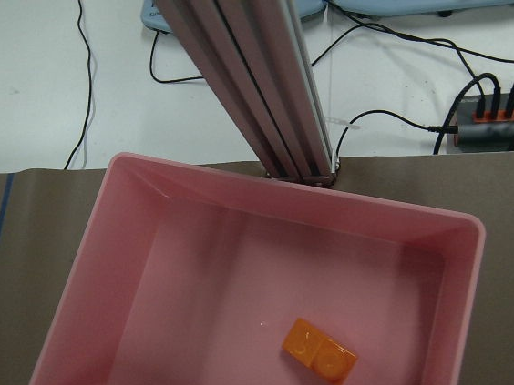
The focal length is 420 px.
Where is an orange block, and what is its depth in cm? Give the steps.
Position in the image: (313, 348)
Edges: (309, 367), (329, 337)
Apparent size = sqrt((329 - 309)^2 + (367 - 337)^2) = 36 px
Physical size: about 3.1 cm
Distance = focal length * physical size / apparent size = 420 * 3.1 / 36 = 36.2 cm
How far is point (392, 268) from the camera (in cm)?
39.8
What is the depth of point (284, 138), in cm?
34.2
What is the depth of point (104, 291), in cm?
41.5
